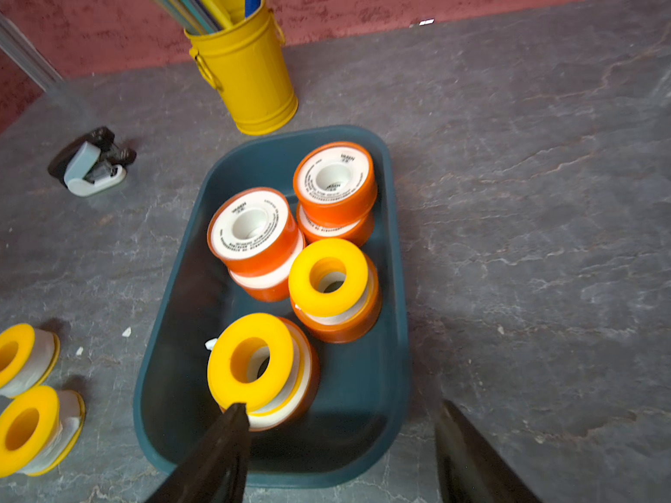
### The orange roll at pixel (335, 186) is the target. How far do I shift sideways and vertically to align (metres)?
Shift 0.004 metres to the left and 0.022 metres up.

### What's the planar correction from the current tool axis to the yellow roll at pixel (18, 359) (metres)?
To center the yellow roll at pixel (18, 359) on the tool axis, the gripper moves 0.282 metres to the left and 0.103 metres down.

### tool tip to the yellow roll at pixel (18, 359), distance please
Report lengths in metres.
The yellow roll at pixel (18, 359) is 0.325 metres away.

